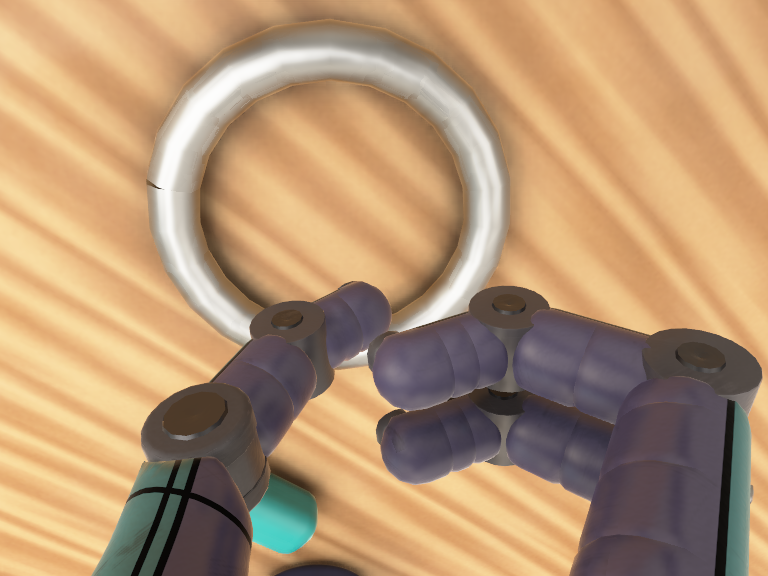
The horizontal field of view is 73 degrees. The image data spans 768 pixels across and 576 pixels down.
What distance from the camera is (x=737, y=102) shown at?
0.150m

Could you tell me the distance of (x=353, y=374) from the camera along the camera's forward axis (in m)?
0.186

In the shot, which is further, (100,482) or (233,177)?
(100,482)

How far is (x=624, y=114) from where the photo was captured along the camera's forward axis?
149 millimetres

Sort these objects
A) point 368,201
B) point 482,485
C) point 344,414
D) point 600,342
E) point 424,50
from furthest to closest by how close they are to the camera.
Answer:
1. point 482,485
2. point 344,414
3. point 368,201
4. point 424,50
5. point 600,342

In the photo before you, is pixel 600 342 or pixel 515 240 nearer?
pixel 600 342

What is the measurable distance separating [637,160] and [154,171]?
0.138 m

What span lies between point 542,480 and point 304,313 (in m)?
0.177

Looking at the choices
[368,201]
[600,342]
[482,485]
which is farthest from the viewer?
[482,485]

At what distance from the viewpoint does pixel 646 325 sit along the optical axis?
0.610 ft

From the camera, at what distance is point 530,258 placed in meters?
0.169

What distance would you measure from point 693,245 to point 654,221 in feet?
0.060

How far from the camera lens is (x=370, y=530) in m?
0.227

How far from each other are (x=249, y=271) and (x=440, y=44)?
0.086 meters

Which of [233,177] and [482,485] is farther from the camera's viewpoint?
[482,485]

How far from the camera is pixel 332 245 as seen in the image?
161 mm

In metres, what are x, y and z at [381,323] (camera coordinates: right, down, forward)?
(0.000, 0.006, 0.089)

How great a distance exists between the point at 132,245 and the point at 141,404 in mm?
62

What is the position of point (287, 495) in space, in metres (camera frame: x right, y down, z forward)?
(-0.036, 0.078, 0.196)

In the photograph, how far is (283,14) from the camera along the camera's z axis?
5.12 inches

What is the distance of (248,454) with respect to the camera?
0.213 feet

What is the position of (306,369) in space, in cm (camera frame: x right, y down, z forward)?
(-1.2, 1.2, 7.7)

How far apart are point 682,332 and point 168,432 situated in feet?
0.203
